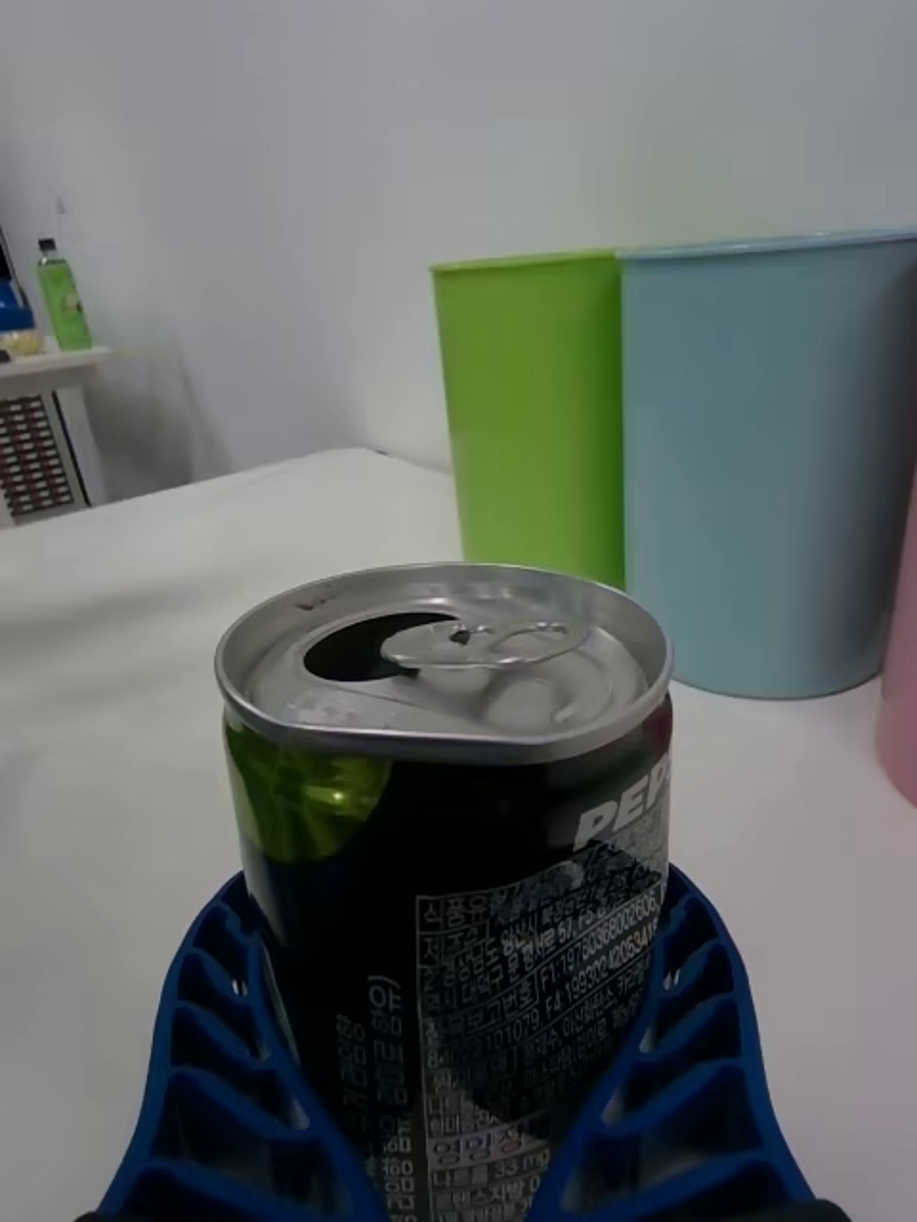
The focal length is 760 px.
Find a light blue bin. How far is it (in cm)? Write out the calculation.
Pixel: (772, 434)
Opposite edges: (769, 243), (769, 695)
Apparent size = 695 − 243 = 452 px
Real size ≈ 22.0 cm
Depth = focal length × real size ÷ apparent size = 760 × 22.0 ÷ 452 = 37.0 cm
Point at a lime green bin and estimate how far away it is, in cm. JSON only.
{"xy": [533, 375], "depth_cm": 45.9}
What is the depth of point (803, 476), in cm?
34.3
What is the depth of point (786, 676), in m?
0.393
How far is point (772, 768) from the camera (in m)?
0.351
